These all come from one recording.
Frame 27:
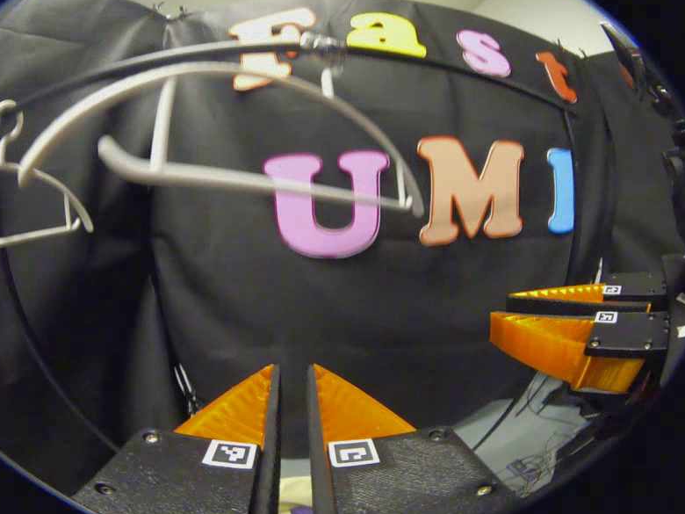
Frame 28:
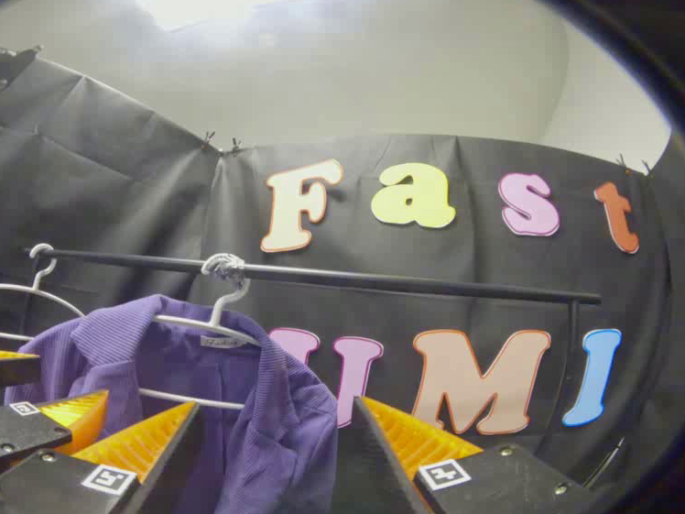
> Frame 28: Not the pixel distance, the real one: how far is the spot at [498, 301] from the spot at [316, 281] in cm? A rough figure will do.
Approx. 53cm.
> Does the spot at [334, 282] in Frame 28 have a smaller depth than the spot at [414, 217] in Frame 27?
Yes.
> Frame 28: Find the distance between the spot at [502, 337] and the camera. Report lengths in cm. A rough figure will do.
Approx. 59cm.
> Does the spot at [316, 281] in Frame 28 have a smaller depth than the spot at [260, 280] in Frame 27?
Yes.
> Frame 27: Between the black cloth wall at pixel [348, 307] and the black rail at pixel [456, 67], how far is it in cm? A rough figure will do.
Approx. 59cm.
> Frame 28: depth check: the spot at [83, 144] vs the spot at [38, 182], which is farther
The spot at [83, 144].
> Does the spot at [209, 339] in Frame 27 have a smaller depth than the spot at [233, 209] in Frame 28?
Yes.
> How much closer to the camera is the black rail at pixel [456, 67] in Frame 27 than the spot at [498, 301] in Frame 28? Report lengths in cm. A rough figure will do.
39cm.
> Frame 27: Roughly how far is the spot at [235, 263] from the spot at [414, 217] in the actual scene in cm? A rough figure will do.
Approx. 44cm.
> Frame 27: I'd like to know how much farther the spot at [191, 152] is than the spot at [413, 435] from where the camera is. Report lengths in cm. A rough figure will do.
Approx. 52cm.
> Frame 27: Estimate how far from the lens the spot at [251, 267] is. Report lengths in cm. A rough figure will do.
Approx. 64cm.
